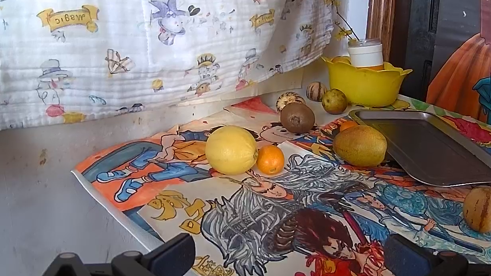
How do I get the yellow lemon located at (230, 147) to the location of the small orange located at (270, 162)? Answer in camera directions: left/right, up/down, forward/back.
41 millimetres right, 15 millimetres down, 23 millimetres forward

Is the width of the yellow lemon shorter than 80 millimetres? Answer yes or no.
Yes

